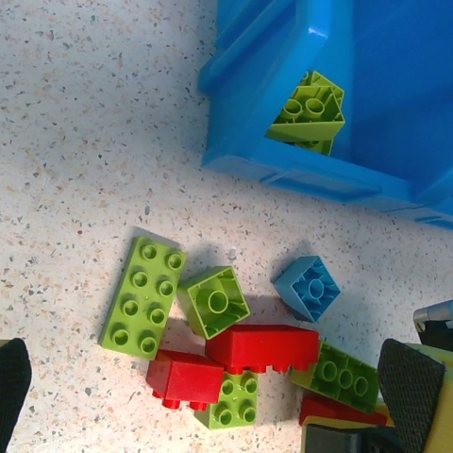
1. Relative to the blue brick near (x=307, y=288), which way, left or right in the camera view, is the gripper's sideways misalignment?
left
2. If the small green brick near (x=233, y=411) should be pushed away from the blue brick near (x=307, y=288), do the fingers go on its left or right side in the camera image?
right
